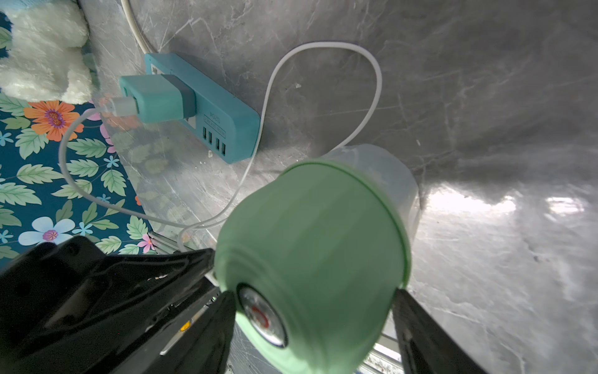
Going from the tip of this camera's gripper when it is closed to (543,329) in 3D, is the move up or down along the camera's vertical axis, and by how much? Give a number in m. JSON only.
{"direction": "down", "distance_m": 0.031}

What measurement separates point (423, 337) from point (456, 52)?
0.382 ft

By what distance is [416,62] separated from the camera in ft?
0.367

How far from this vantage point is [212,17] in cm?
18.2

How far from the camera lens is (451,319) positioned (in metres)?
0.155

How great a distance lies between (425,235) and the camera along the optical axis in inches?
5.63

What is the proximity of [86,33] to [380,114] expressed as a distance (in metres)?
0.511

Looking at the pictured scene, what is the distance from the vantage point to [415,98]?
0.118m

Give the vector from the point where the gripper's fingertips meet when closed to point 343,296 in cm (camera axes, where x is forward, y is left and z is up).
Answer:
(-2.1, -1.2, 1.3)

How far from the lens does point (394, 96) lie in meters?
0.123

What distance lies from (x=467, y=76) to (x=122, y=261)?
0.222 m

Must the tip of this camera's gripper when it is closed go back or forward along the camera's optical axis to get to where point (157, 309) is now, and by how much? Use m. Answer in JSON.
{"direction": "forward", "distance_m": 0.028}

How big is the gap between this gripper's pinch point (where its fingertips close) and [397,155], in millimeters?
96

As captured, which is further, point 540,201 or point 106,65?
point 106,65

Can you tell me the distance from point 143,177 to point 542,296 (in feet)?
1.987

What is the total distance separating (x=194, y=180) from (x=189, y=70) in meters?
0.155

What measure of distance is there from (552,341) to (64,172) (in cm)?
71.5

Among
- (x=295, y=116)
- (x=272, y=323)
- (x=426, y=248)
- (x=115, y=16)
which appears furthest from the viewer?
(x=115, y=16)

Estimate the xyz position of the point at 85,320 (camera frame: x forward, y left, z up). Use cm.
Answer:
(11.4, 12.2, -7.0)

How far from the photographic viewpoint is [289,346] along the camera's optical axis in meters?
0.078

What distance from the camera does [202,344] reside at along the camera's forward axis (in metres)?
0.076

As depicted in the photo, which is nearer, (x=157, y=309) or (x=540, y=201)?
(x=540, y=201)

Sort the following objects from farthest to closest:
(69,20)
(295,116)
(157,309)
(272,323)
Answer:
1. (69,20)
2. (295,116)
3. (157,309)
4. (272,323)

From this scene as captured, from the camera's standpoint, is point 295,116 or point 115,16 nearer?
point 295,116

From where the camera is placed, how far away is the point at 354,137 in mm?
147

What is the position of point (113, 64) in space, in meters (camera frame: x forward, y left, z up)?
(0.336, 0.316, 0.177)

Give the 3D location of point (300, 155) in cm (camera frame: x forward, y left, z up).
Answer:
(18.1, 0.7, 2.1)
